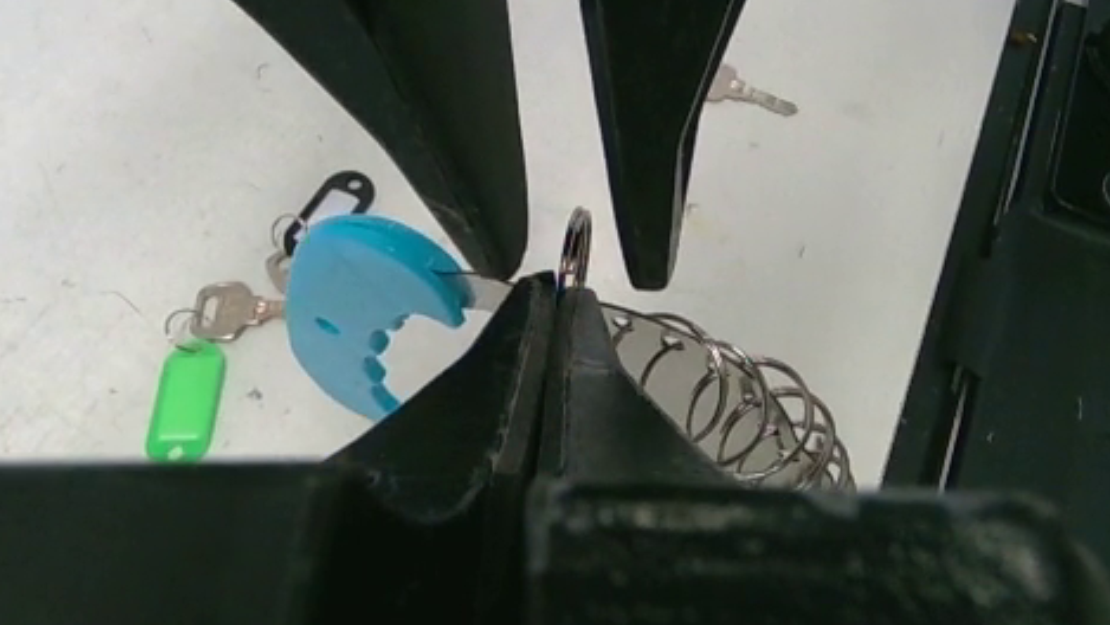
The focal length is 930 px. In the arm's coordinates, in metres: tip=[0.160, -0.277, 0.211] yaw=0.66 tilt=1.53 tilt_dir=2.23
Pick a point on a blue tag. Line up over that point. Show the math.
Blue tag: pixel (365, 271)
Where the gripper would land: (557, 304)
Gap right in the image ≈ -0.033 m
Gap up in the image ≈ 0.009 m
Image right, in the arm's axes = (cos(yaw), sin(yaw)) = (cos(0.66), sin(0.66)) = (0.790, 0.613)
Image up, in the arm's axes = (-sin(yaw), cos(yaw)) = (-0.613, 0.790)
Move = gap right × image right + gap up × image up = -0.033 × (0.790, 0.613) + 0.009 × (-0.613, 0.790) = (-0.032, -0.013) m
Target = tip + move = (0.160, -0.277) + (-0.032, -0.013) = (0.128, -0.290) m
Distance to move = √((-0.032)² + (-0.013)²) = 0.035 m
Lined up before moving (within 0.02 m)? 0.035 ≥ 0.02, so no
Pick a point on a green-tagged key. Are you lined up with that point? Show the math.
Green-tagged key: pixel (192, 382)
Where the gripper would land: (557, 304)
Gap right in the image ≈ -0.132 m
Gap up in the image ≈ 0.072 m, after correcting for the viewing angle (in raw pixels, the point is below the landing spot)
Image right, in the arm's axes = (cos(yaw), sin(yaw)) = (cos(0.66), sin(0.66)) = (0.790, 0.613)
Image up, in the arm's axes = (-sin(yaw), cos(yaw)) = (-0.613, 0.790)
Move = gap right × image right + gap up × image up = -0.132 × (0.790, 0.613) + 0.072 × (-0.613, 0.790) = (-0.148, -0.024) m
Target = tip + move = (0.160, -0.277) + (-0.148, -0.024) = (0.012, -0.301) m
Distance to move = √((-0.148)² + (-0.024)²) = 0.150 m
Lined up (within 0.02 m)? 0.150 ≥ 0.02, so no
